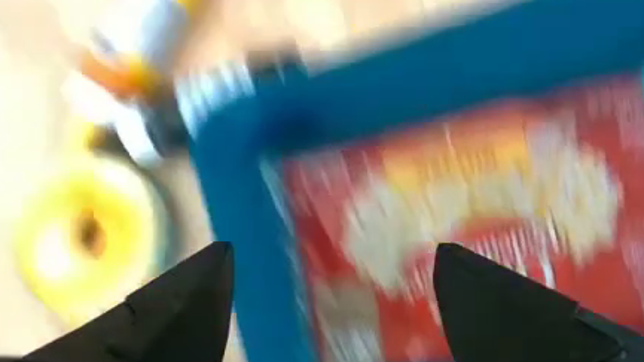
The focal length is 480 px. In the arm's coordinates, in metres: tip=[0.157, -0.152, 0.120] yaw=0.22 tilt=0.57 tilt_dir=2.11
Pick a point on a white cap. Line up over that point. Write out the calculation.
White cap: pixel (130, 118)
Where the gripper would land: (362, 268)
Offset right in the picture ≈ -0.117 m
Offset up in the picture ≈ 0.077 m
Picture right, in the arm's axes = (cos(yaw), sin(yaw)) = (cos(0.22), sin(0.22)) = (0.976, 0.218)
Picture up, in the arm's axes = (-sin(yaw), cos(yaw)) = (-0.218, 0.976)
Move = offset right · picture right + offset up · picture up = -0.117 · (0.976, 0.218) + 0.077 · (-0.218, 0.976) = (-0.131, 0.050) m
Target = tip + move = (0.157, -0.152) + (-0.131, 0.050) = (0.026, -0.102) m
Length of the move = √((-0.131)² + 0.050²) = 0.140 m
Lined up before moving (within 0.02 m)? 0.140 ≥ 0.02, so no
